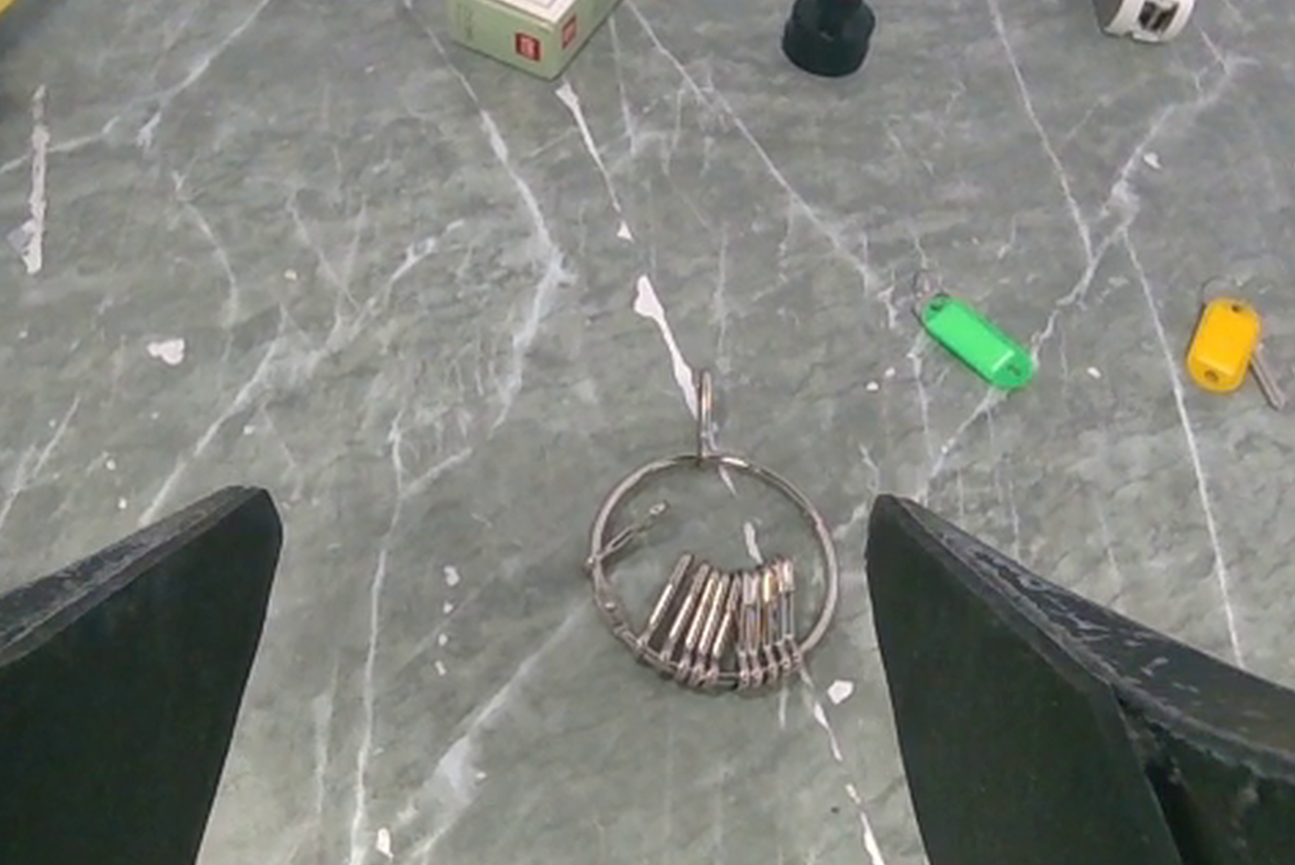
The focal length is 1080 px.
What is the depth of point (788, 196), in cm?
46.1
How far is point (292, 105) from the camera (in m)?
0.461
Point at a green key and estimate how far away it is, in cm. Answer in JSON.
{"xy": [953, 322], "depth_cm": 42.5}
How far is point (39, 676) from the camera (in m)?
0.089
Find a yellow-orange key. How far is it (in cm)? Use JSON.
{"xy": [1227, 336], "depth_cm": 43.3}
